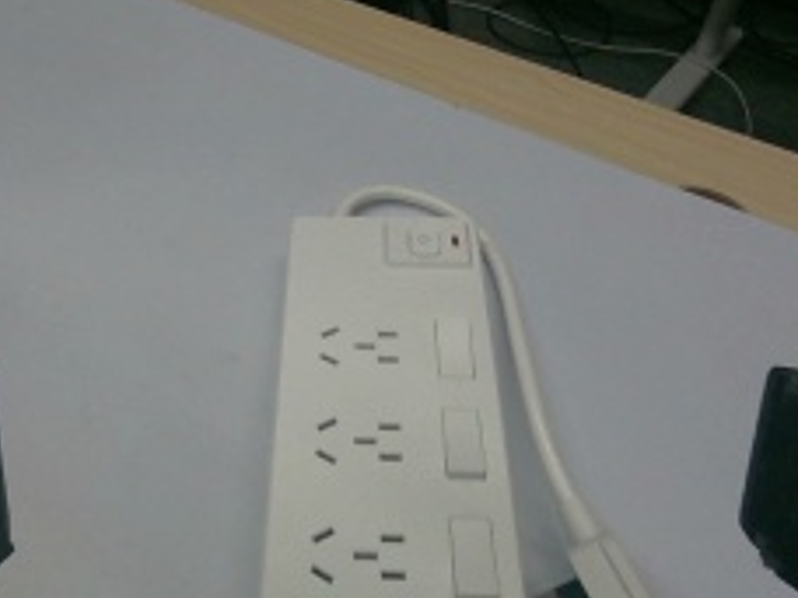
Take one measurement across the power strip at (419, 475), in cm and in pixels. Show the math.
True span ≈ 8.3 cm
Endpoints: (274, 475), (509, 475)
Span in pixels = 509 − 274 = 235 px
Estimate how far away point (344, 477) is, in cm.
27.1
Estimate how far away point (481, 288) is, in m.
0.322
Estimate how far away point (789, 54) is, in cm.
152.9
